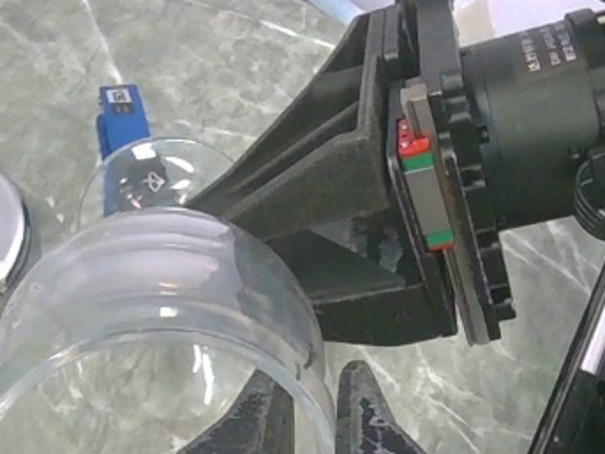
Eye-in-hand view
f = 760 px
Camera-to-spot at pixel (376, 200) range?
191 millimetres.
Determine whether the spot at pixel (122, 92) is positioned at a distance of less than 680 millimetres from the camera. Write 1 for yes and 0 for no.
1
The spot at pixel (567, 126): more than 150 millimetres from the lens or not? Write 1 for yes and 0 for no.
1
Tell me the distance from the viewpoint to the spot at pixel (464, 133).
188 millimetres.
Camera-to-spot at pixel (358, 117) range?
197 millimetres.
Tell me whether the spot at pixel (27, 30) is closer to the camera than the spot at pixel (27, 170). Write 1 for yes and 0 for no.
0
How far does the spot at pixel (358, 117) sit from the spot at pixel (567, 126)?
56 millimetres.
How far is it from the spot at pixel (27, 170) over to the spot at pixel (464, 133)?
367 millimetres.
